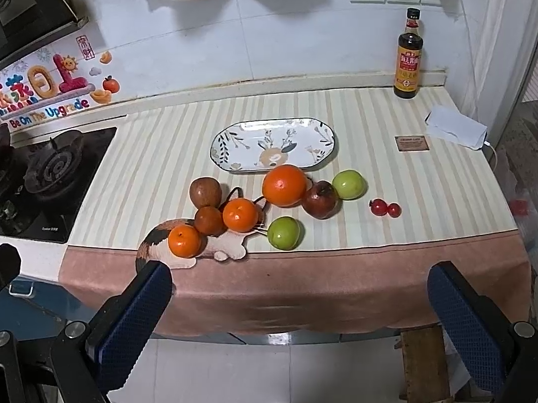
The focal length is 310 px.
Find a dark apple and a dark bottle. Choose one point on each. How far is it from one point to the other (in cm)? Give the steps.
Dark apple: pixel (319, 201), depth: about 53.2 cm
Dark bottle: pixel (410, 44), depth: about 65.9 cm
Difference in the image plane: about 42.7 cm
Depth difference = 65.9 - 53.2 = 12.7 cm
Distance = sqrt(difference in the image plane^2 + depth difference^2) = sqrt(42.7^2 + 12.7^2) = 44.5 cm
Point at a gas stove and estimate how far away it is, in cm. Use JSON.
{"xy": [58, 165], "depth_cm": 70.8}
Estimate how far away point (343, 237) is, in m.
0.54
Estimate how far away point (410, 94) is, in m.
0.77
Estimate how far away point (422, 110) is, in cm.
74.4
